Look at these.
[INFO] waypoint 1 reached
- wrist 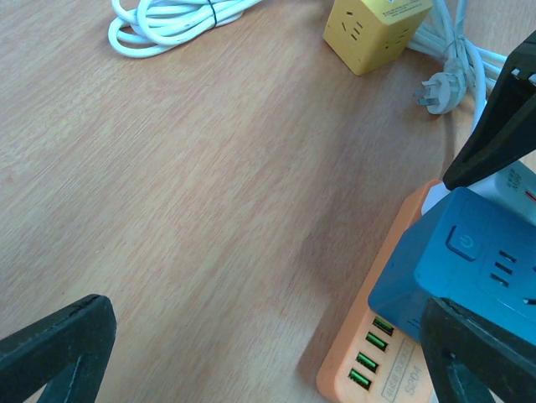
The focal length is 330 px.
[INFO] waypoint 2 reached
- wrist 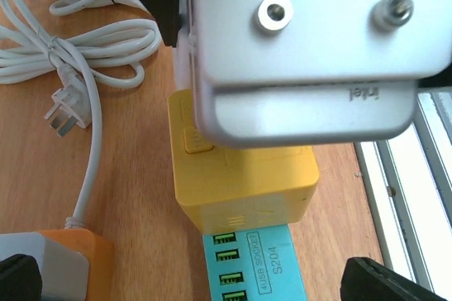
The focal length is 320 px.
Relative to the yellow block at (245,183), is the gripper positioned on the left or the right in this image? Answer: Left.
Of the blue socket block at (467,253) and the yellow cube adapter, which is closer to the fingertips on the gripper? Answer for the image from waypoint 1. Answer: The blue socket block.
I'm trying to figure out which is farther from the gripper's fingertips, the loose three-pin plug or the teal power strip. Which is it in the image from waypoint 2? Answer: The loose three-pin plug.
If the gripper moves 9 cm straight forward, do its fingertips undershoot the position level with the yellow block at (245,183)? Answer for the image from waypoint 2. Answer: No.
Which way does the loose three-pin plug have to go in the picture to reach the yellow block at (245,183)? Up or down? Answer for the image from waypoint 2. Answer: Down.
